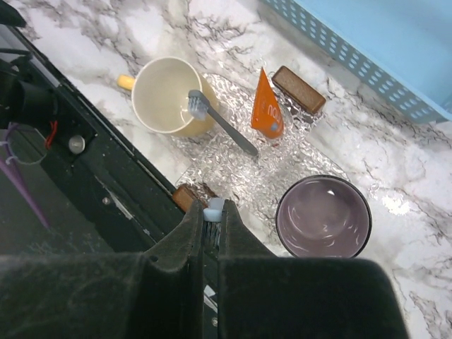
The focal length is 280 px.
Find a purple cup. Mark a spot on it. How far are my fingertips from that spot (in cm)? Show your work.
Where the fingertips would meet: at (217, 207), depth ≈ 14.9 cm
Purple cup: at (323, 218), depth ≈ 34.1 cm
Forward = object depth - fingertip depth = 34.1 - 14.9 = 19.2 cm
Right of the fingertips ≈ 12.4 cm
Down from the fingertips ≈ 3.9 cm
Straight-line distance = √(forward² + right² + down²) = √(19.2² + 12.4² + 3.9²) = 23.2 cm
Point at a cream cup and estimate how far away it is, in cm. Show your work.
Pixel: (160, 87)
Opposite edges: (138, 117), (204, 79)
Apparent span = √((204 - 138)² + (117 - 79)²) = 76 px
Physical span ≈ 8.3 cm
Distance from the camera = focal length · physical span / apparent span = 280 · 8.3 / 76 = 30.6 cm
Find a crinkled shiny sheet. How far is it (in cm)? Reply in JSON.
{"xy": [255, 183], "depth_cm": 37.1}
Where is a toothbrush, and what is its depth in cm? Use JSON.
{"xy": [200, 107], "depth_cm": 19.5}
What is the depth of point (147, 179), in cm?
41.2
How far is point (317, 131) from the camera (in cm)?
35.2
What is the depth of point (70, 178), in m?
0.441
